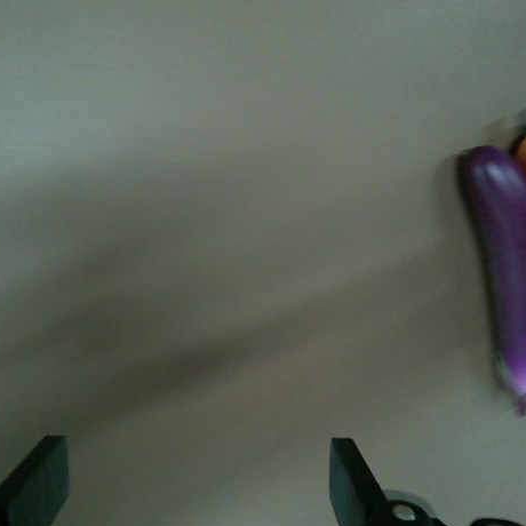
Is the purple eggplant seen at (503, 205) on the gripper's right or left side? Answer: Right
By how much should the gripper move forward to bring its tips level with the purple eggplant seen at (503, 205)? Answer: About 15.5 cm
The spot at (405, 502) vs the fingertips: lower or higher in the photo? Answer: Lower
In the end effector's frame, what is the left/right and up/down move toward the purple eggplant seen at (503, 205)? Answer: Right by 20.4 cm; up by 10.1 cm
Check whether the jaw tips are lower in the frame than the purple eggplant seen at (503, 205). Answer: Yes
